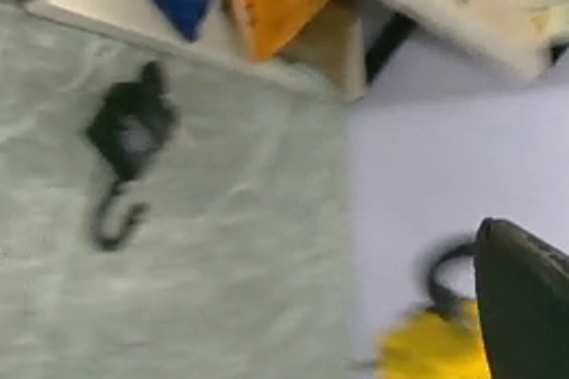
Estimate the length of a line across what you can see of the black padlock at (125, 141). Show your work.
True span: about 14.2 cm
Endpoints: (93, 239), (152, 63)
Span in pixels = sqrt((152 - 93)^2 + (239 - 63)^2) = 186 px
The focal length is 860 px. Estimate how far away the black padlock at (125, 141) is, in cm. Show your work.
Distance = focal length * true span / span in pixels = 860 * 14.2 / 186 = 65.7 cm
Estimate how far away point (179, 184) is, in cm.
68.5
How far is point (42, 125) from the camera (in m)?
0.562
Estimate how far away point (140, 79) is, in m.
0.644
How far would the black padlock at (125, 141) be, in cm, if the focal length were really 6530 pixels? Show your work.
Distance = focal length * true span / span in pixels = 6530 * 14.2 / 186 = 498.5 cm
